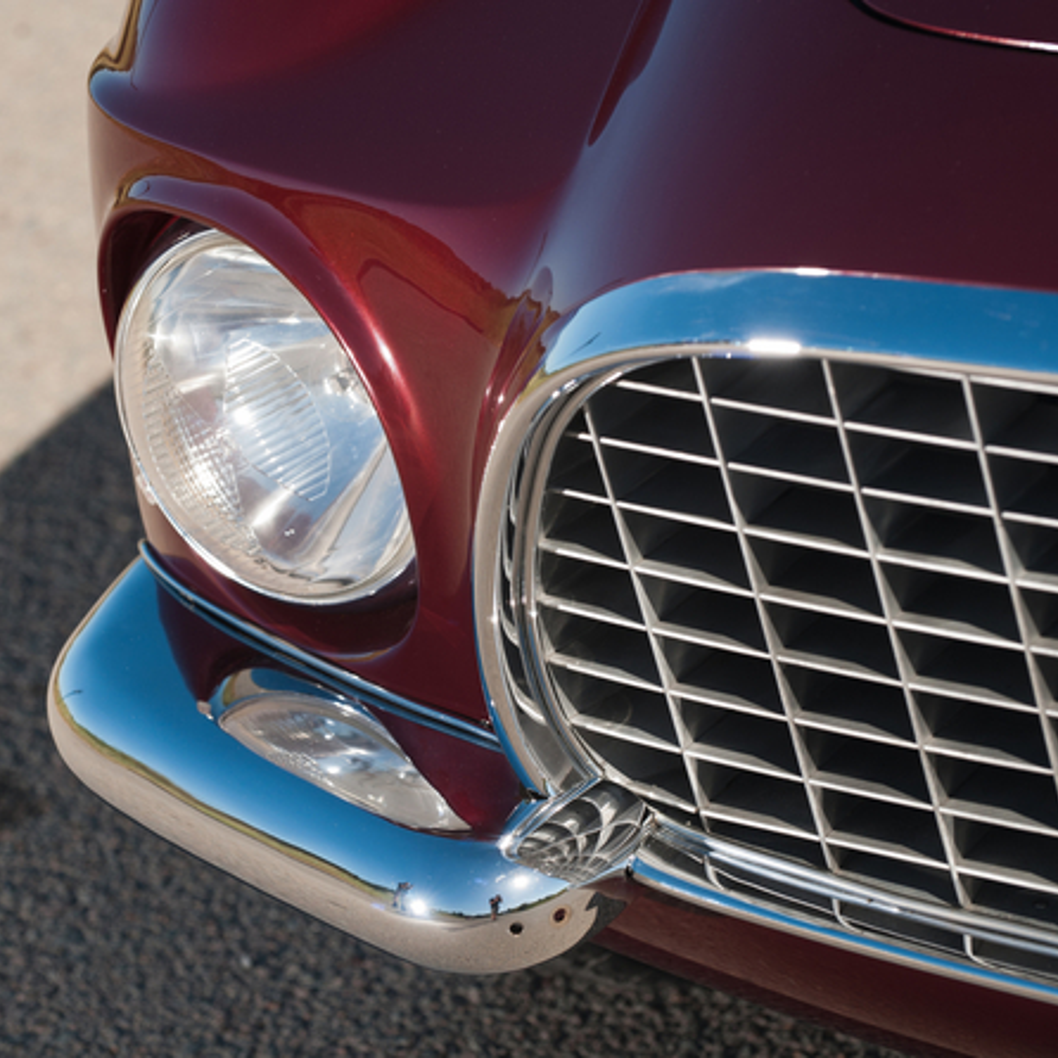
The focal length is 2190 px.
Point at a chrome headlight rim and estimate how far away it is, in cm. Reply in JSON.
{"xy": [160, 496], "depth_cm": 103.4}
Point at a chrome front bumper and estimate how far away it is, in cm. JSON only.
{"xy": [314, 826], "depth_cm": 98.5}
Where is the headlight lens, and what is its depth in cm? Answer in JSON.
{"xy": [259, 428], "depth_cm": 99.8}
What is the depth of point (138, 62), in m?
1.00
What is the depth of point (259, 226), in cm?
94.1
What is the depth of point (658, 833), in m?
0.98
